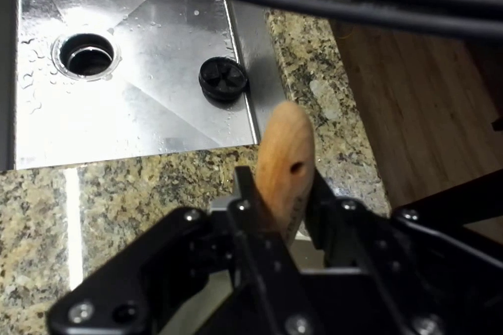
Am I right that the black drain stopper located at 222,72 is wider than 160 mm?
no

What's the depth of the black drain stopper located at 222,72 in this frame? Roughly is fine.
Looks like 63 cm.

